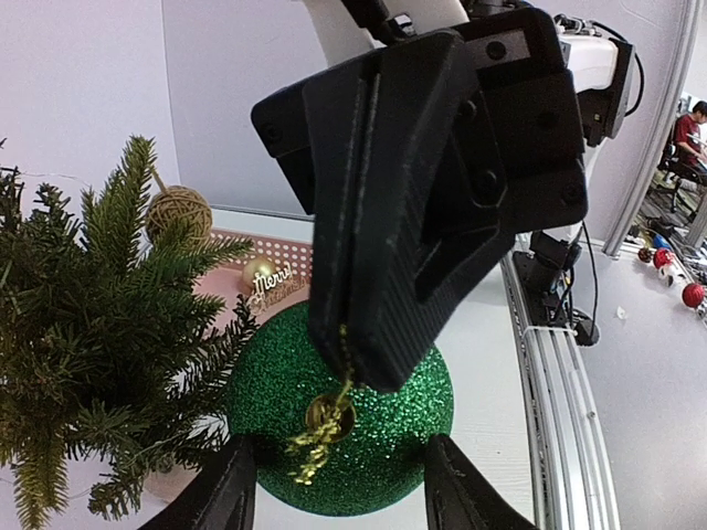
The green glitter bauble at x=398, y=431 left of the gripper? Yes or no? No.
